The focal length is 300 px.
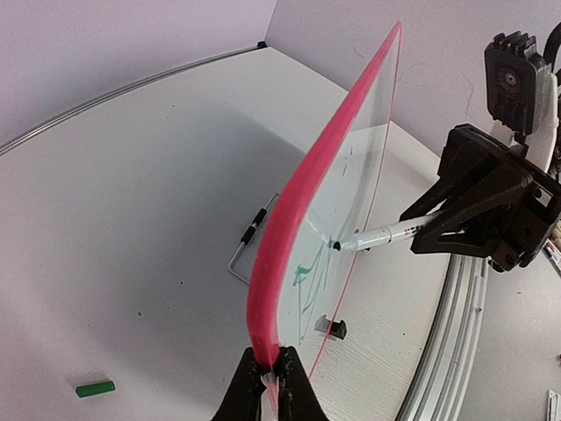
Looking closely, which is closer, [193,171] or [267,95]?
[193,171]

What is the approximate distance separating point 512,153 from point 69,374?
444 mm

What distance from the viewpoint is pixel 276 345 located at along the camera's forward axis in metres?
0.076

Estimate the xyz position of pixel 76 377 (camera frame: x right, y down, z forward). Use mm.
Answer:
(-208, 183, 233)

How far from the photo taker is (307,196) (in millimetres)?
65

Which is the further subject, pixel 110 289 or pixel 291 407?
pixel 110 289

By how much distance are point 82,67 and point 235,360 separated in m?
0.563

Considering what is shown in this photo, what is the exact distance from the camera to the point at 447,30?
57.8 centimetres

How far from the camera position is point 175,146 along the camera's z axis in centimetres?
47.8

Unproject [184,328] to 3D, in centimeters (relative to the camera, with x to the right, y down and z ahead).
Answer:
(-10.0, 13.9, 30.8)

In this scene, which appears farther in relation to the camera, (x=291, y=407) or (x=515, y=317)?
(x=515, y=317)

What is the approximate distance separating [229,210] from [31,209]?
0.297 m

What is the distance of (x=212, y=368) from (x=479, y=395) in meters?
0.414

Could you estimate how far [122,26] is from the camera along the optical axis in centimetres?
46.3

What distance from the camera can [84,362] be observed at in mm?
246

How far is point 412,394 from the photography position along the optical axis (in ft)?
1.038

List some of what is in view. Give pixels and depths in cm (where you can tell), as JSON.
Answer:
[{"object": "thin wire bracket", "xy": [250, 238]}, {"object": "board", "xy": [296, 210], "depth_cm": 6.2}, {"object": "marker", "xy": [386, 235], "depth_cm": 14.3}]

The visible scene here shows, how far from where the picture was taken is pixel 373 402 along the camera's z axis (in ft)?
0.998
